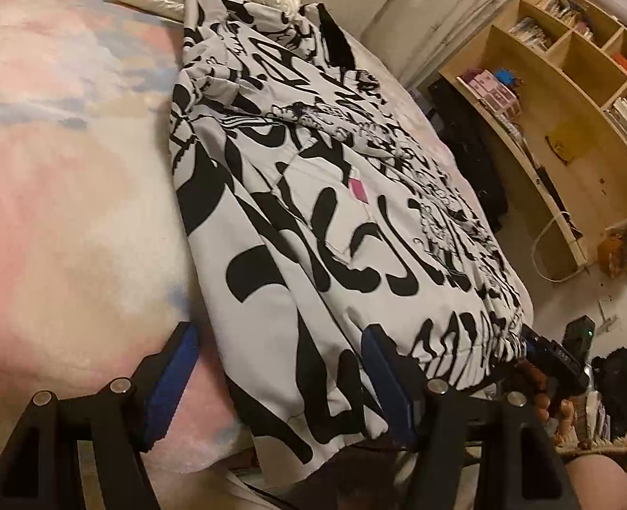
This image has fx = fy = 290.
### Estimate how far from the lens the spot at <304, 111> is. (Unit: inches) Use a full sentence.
From where the picture was taken, the spot at <304, 111> is about 11 in away.

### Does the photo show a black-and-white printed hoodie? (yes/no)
Yes.

